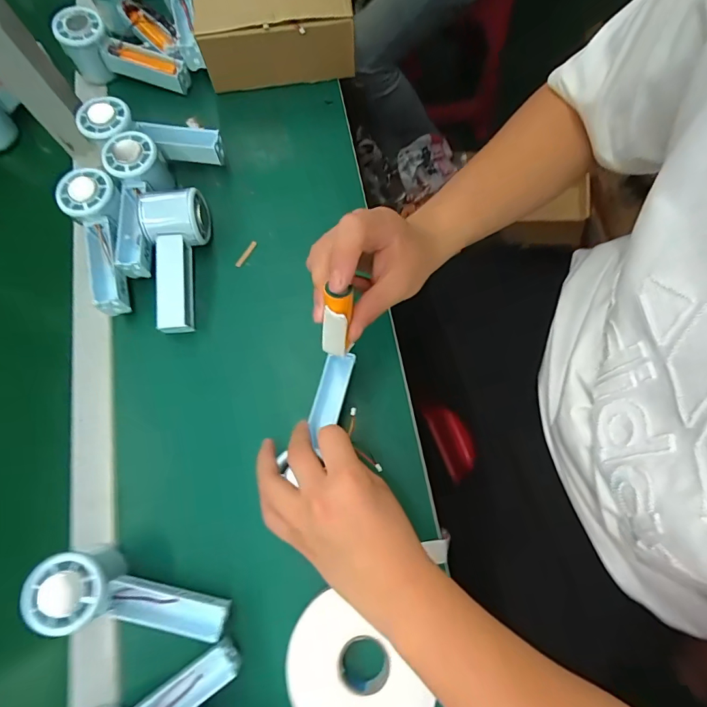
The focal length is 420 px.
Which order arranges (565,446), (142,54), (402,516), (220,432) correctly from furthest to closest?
(142,54), (220,432), (565,446), (402,516)

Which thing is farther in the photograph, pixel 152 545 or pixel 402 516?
pixel 152 545

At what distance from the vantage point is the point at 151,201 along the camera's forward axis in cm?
43.7

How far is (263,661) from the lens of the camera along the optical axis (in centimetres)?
38.2

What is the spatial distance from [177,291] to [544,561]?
631 mm

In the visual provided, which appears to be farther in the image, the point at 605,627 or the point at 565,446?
the point at 605,627

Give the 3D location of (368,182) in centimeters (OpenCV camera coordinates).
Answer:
(4.6, -53.8, 133.4)

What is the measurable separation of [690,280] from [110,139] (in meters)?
0.545

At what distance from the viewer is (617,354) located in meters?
0.345

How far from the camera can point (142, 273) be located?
449 millimetres

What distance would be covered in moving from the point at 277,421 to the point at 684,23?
44.7 cm

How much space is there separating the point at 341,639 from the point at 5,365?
0.650 metres

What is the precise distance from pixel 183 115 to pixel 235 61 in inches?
3.88

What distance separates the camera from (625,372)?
13.25 inches

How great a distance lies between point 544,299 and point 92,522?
2.258ft

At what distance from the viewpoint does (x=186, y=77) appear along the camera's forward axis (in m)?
0.531

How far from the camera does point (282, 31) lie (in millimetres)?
476

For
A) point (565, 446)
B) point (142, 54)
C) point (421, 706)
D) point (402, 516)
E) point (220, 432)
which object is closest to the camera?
point (402, 516)

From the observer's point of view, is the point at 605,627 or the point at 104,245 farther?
the point at 605,627

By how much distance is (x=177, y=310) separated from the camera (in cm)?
43.2

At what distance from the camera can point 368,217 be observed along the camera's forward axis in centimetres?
31.3

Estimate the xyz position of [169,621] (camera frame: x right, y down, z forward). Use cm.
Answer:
(-15.3, 22.3, 35.1)

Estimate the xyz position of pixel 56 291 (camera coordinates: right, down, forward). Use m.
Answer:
(-0.477, -0.100, 0.679)
